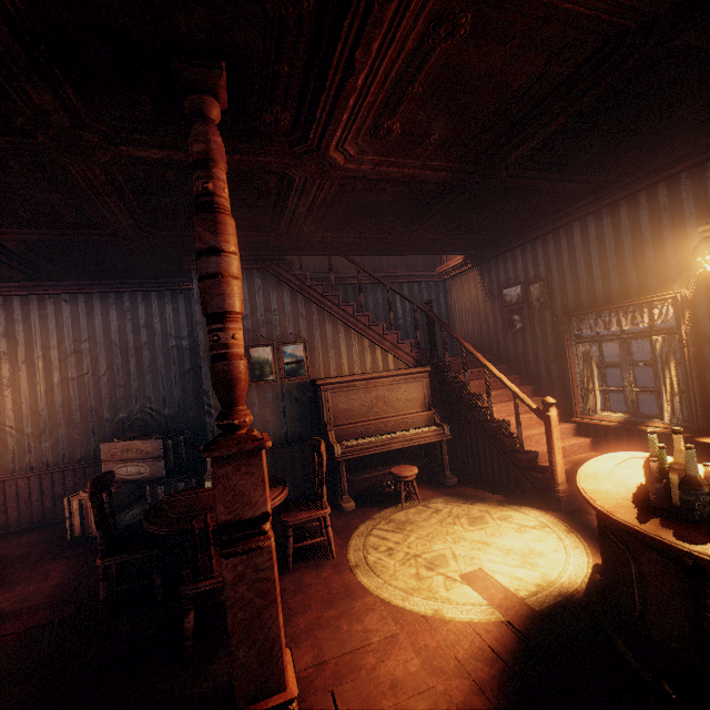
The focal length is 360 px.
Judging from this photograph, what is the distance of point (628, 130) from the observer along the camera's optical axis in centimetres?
336

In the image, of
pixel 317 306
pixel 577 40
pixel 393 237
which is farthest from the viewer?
pixel 317 306

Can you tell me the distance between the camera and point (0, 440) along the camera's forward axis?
18.6 feet

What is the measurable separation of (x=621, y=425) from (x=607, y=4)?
4478 mm

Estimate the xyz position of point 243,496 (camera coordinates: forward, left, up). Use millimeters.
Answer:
(2033, 639, -810)

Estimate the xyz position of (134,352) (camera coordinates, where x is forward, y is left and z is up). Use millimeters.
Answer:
(6328, 3925, 49)

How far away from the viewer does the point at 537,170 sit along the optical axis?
3.94 m

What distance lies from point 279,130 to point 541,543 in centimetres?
454

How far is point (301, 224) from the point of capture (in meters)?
4.71

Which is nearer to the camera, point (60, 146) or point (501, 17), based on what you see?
point (501, 17)

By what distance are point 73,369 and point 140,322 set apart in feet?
4.24

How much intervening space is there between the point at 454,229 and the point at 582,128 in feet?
7.70

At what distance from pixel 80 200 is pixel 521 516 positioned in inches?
232

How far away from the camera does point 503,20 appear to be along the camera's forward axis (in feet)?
6.85

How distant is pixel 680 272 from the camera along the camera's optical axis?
405 cm

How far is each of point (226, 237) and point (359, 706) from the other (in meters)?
2.92

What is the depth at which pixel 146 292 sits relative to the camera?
6.44 metres

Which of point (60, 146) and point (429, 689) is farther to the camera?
point (60, 146)

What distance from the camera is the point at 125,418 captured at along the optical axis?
6.22 metres

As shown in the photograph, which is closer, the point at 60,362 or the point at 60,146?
the point at 60,146

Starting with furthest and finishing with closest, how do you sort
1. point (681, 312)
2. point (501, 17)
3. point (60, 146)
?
point (681, 312)
point (60, 146)
point (501, 17)

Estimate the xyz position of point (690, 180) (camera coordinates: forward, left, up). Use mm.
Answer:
(3885, -3672, 1912)

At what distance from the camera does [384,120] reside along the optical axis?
9.33ft
